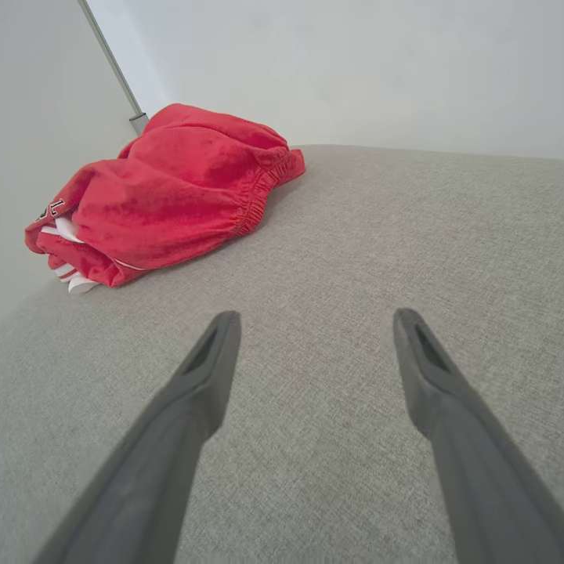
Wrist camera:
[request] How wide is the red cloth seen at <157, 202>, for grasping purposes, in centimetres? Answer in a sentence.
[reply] Edge to edge, the red cloth seen at <157, 202> spans 11.7 cm.
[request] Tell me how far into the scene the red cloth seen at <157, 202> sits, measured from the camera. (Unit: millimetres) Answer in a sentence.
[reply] Relative to the camera, the red cloth seen at <157, 202> sits at a depth of 302 mm.
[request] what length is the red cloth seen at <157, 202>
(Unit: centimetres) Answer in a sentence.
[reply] Tip to tip, the red cloth seen at <157, 202> measures about 21.8 cm.
